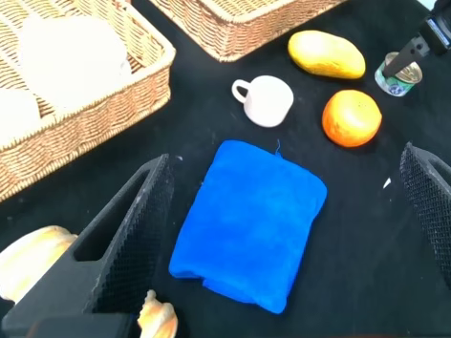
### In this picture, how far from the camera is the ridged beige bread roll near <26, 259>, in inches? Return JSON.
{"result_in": 8.9}

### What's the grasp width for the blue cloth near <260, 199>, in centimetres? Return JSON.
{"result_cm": 11.4}

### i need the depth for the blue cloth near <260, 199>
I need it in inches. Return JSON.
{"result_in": 11.9}

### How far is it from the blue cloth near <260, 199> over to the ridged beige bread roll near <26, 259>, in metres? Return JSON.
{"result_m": 0.193}

